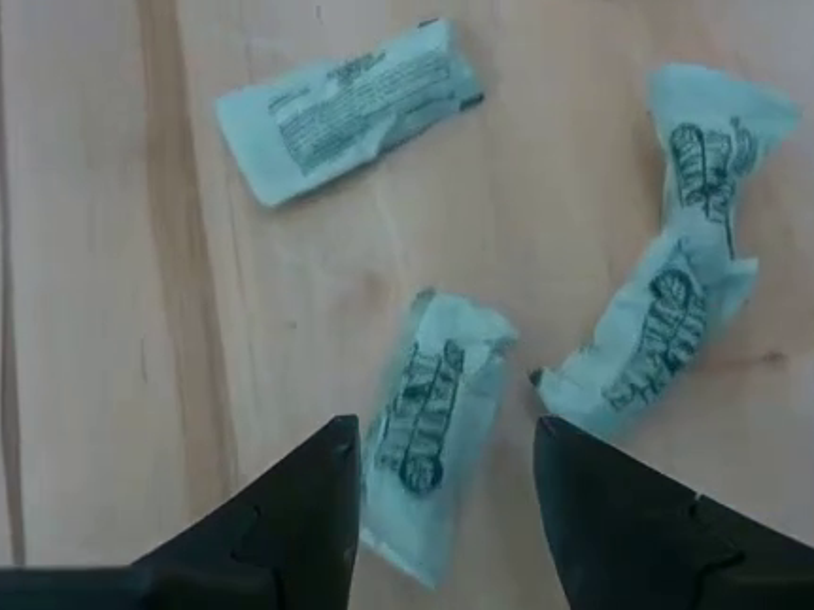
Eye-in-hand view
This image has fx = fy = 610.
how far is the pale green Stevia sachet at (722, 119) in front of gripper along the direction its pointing 47 millimeters
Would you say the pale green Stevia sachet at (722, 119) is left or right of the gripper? right
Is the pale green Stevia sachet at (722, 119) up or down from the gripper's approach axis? up
